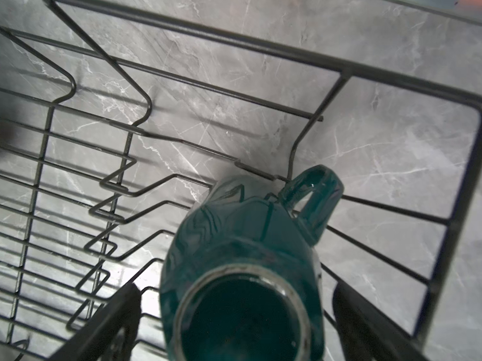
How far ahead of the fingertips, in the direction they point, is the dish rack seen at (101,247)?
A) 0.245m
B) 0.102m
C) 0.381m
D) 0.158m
B
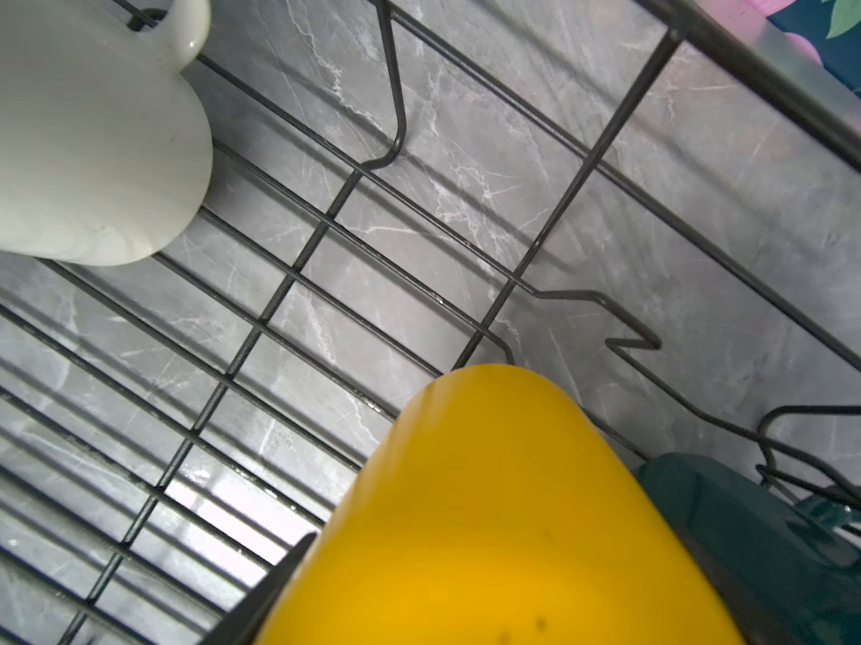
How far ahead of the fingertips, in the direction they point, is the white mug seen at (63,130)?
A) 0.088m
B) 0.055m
B
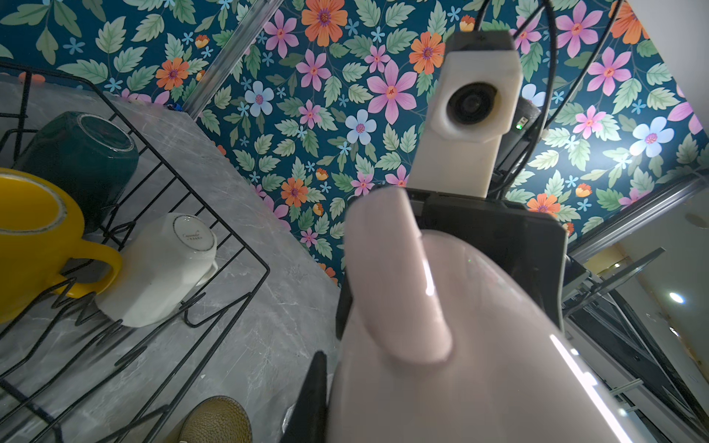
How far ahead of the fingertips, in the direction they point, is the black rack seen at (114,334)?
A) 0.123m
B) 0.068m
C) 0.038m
A
